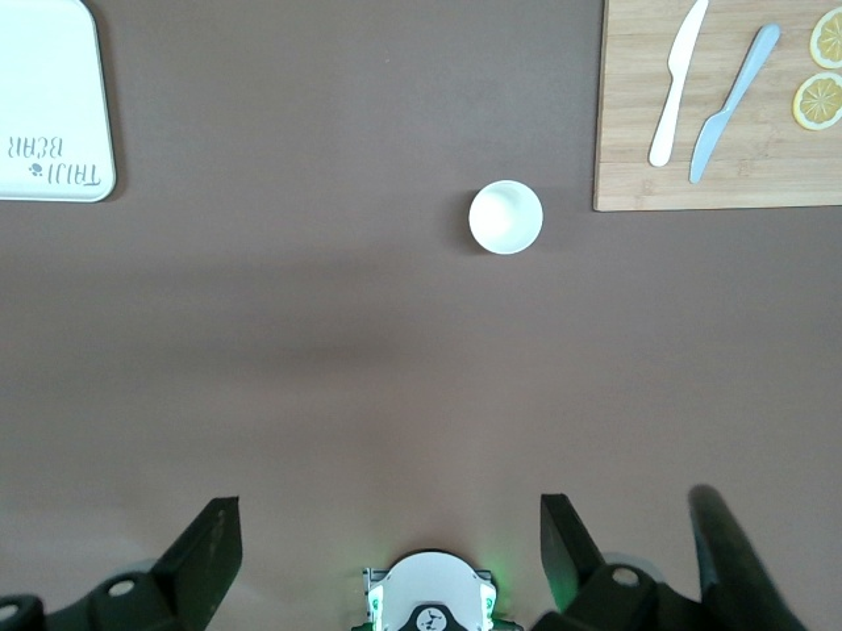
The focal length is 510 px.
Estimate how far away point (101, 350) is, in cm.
66.0
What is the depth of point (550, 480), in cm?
70.4
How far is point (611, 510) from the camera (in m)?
0.72
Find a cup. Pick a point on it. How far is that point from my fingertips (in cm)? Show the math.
Where the fingertips would meet: pixel (390, 502), depth ≈ 16.4 cm
Cup: pixel (507, 216), depth ≈ 56.3 cm
Forward = object depth − fingertip depth = 56.3 − 16.4 = 39.9 cm
Right of the fingertips ≈ 10.3 cm
Down from the fingertips ≈ -17.2 cm
Distance = √(forward² + right² + down²) = √(39.9² + 10.3² + (-17.2)²) = 44.7 cm
